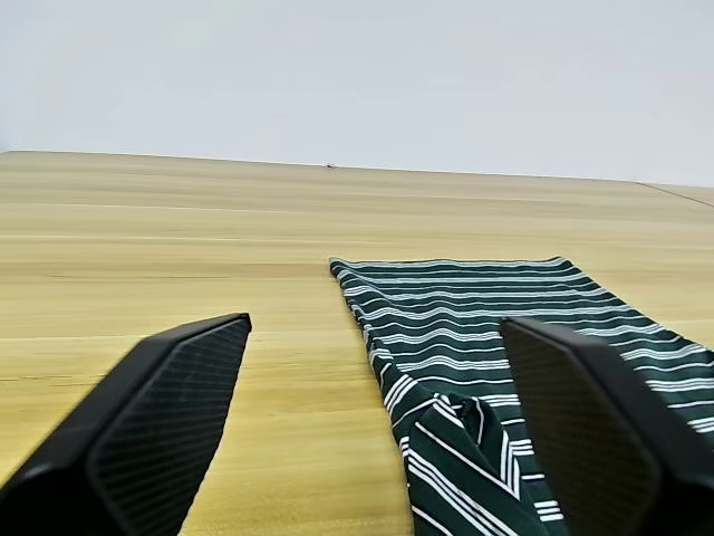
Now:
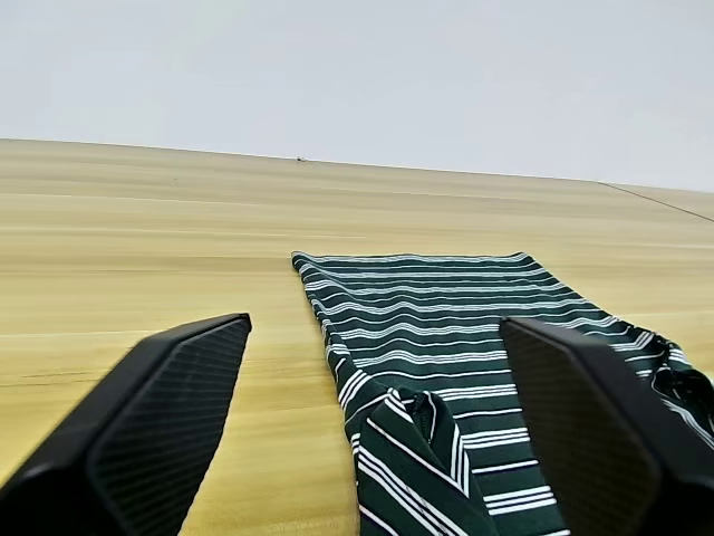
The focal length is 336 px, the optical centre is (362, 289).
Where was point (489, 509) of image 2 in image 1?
[540, 515]
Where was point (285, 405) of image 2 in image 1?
[332, 407]
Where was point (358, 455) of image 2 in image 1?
[408, 457]
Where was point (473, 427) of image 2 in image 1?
[521, 433]
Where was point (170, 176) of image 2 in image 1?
[210, 186]
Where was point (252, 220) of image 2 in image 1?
[289, 227]
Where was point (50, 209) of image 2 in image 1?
[104, 218]
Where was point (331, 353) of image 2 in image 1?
[376, 358]
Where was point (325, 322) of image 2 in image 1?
[366, 327]
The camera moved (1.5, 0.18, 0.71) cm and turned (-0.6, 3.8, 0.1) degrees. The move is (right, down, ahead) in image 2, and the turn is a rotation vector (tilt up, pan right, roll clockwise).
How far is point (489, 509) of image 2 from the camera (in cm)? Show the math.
Match in image 1: (540, 515)
Lens distortion: small
Corrected for the turn = (540, 515) rotated by (0.6, -3.8, -0.1) degrees = (512, 503)
Shift in x = 512 − 489 = 23 px
Pixels from centre = 512 − 362 = 150 px
Depth = (focal length × move right − pixels from centre × move ahead) / shift = (336 × 1.5 − 150 × 0.71) / 23 = (504 − 106.5) / 23 = 397.5 / 23 = 17.3 cm
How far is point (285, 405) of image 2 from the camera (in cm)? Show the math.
Match in image 1: (332, 407)
Lens distortion: small
Corrected for the turn = (332, 407) rotated by (0.6, -3.8, -0.1) degrees = (310, 404)
Shift in x = 310 − 285 = 25 px
Pixels from centre = 310 − 362 = -52 px
Depth = (focal length × move right − pixels from centre × move ahead) / shift = (336 × 1.5 − (-52) × 0.71) / 25 = (504 − (-36.92)) / 25 = 540.92 / 25 = 21.6 cm
